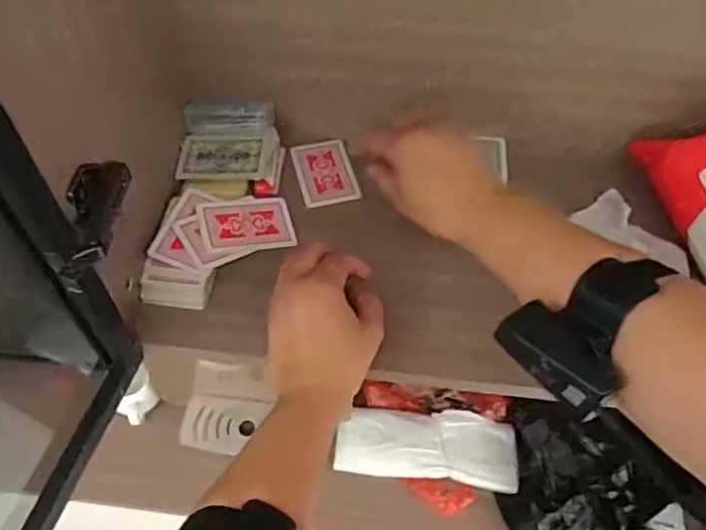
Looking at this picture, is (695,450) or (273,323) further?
(273,323)

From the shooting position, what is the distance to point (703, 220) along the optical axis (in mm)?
518

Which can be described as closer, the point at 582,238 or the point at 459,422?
the point at 582,238

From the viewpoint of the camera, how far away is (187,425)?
2.892 ft

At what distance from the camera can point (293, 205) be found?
575 millimetres

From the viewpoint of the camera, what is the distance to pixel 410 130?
490mm

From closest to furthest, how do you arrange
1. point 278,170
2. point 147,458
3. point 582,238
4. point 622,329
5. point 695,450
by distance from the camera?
point 695,450 < point 622,329 < point 582,238 < point 278,170 < point 147,458

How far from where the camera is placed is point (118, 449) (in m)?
0.895

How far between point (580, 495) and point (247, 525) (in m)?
0.634

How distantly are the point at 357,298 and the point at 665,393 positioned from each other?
23.3cm

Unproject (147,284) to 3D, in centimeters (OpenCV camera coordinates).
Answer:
(-17.7, 1.7, 50.3)

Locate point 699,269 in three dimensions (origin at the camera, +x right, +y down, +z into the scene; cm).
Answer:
(29.4, 0.4, 52.0)

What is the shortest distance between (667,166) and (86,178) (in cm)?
49.9

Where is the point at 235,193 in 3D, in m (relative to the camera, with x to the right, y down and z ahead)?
(-0.113, -0.069, 0.566)

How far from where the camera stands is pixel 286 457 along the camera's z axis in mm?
370

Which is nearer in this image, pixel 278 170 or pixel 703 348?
pixel 703 348

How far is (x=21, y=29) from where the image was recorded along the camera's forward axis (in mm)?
436

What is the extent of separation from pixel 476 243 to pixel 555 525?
0.570 meters

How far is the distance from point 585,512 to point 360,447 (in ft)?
1.071

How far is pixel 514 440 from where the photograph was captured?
91.4 centimetres

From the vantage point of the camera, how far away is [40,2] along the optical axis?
0.445m

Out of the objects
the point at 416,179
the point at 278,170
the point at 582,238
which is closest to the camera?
the point at 582,238

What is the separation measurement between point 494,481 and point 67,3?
2.662 feet
